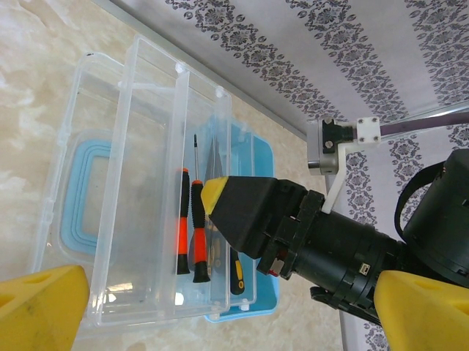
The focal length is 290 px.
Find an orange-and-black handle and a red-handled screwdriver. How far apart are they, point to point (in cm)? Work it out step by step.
Orange-and-black handle: pixel (183, 262), depth ≈ 24.3 cm
Red-handled screwdriver: pixel (201, 270), depth ≈ 25.5 cm
Offset in the image plane ≈ 1.7 cm
Depth offset = 25.5 - 24.3 = 1.2 cm
Distance = sqrt(offset in the image plane^2 + depth offset^2) = sqrt(1.7^2 + 1.2^2) = 2.1 cm
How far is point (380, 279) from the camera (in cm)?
9.3
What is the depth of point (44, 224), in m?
0.277
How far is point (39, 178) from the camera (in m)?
0.282
